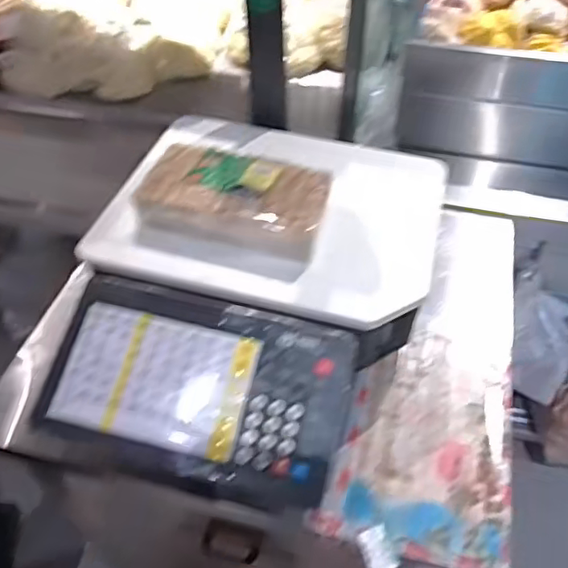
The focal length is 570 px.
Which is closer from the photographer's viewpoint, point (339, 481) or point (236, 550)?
point (339, 481)

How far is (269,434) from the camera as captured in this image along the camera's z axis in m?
0.59

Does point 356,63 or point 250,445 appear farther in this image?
point 356,63

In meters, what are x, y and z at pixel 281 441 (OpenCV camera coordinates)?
(-0.001, 0.149, 0.584)

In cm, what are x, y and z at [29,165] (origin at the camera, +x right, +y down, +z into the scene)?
(-70.9, -34.0, 163.7)

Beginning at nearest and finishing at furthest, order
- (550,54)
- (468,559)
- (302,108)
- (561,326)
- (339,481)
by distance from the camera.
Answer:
(468,559) → (339,481) → (550,54) → (561,326) → (302,108)

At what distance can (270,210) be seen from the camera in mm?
643

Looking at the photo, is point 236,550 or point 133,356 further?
point 236,550

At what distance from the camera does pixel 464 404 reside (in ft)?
2.21

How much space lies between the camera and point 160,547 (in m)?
1.31

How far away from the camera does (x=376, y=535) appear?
1.975 feet

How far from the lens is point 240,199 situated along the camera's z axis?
0.65 metres

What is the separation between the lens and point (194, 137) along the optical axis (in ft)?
2.64

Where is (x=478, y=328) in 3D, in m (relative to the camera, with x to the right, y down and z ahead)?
(0.258, 0.057, 0.755)

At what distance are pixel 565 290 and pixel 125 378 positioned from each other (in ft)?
4.95

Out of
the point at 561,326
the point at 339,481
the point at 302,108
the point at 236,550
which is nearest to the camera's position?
the point at 339,481

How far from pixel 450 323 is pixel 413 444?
0.18m

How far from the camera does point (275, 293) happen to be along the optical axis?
2.061 feet

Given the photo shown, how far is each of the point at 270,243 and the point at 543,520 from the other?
148.8cm

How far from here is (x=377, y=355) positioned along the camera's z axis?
0.69m

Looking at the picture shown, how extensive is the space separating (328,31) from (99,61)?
1.488 feet

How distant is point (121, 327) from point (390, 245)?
0.31m

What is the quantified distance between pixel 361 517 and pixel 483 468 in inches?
5.61
